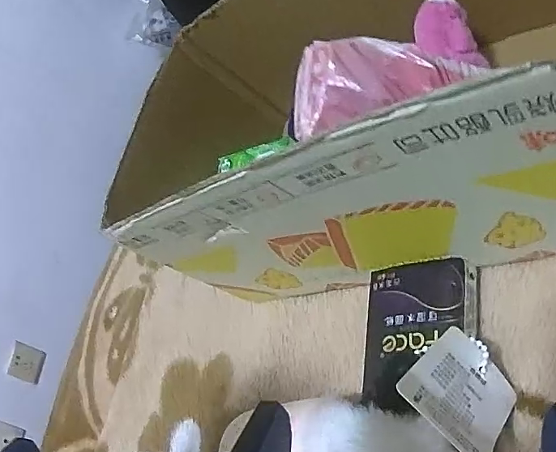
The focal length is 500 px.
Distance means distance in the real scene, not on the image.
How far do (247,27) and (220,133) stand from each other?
0.069m

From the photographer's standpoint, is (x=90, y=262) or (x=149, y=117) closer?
(x=149, y=117)

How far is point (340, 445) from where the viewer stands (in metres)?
0.151

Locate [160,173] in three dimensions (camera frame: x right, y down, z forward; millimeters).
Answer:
(-68, -30, 280)

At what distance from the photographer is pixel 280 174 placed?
161mm

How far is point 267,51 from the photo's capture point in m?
0.304

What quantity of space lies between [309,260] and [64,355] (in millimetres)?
1169

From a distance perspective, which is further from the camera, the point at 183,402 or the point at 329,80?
the point at 183,402

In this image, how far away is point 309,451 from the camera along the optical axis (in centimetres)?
17.0

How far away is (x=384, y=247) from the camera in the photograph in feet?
0.666

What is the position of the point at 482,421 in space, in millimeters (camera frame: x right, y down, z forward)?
(69, 68, 153)

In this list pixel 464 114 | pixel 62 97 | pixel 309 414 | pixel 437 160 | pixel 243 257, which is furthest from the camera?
pixel 62 97

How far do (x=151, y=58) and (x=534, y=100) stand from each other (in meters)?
1.318

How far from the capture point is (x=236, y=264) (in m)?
0.249

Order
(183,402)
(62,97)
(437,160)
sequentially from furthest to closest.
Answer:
(62,97) → (183,402) → (437,160)

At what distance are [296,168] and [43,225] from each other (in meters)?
1.174

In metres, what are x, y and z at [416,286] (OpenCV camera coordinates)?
(0.058, 0.025, 0.203)

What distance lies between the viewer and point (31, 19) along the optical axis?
1078mm

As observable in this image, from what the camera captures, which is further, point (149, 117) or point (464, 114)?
point (149, 117)

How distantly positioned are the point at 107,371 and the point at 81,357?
7.6cm

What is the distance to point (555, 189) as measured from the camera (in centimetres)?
14.2

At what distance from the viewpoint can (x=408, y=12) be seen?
25.2 centimetres

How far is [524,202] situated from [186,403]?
249 mm
